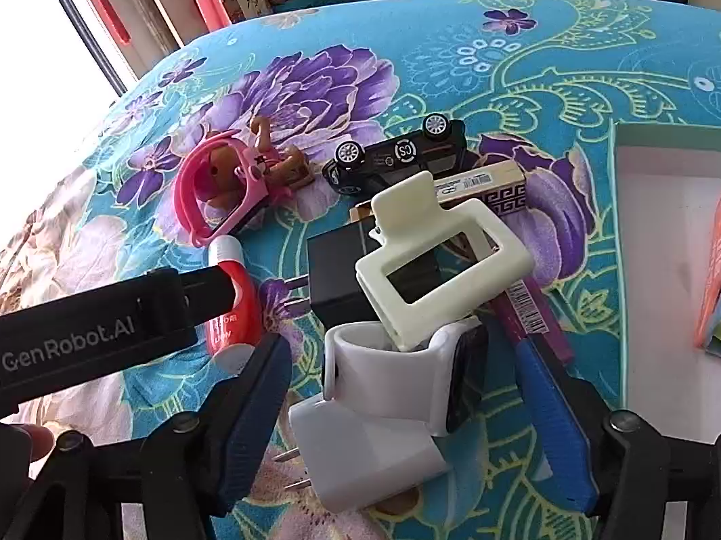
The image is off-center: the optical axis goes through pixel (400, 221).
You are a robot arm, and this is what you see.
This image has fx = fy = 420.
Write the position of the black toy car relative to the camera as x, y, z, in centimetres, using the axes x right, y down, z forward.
(-1.9, -3.0, 19.3)

